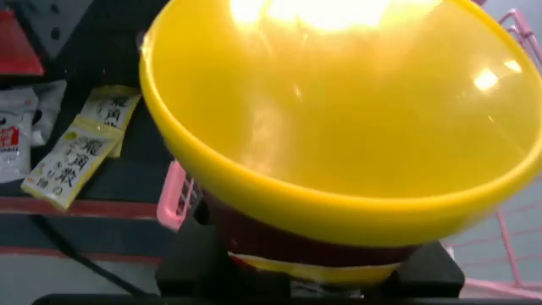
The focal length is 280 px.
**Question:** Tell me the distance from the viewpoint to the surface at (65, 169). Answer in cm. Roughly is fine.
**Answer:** 57 centimetres

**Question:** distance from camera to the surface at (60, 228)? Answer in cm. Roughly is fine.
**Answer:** 95 centimetres

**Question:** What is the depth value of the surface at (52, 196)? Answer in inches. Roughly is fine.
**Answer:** 21 inches

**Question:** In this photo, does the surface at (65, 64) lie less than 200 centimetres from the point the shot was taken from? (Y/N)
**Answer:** Y

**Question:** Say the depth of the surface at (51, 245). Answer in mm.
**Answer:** 926 millimetres

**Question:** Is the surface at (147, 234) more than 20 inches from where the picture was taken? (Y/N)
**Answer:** Y

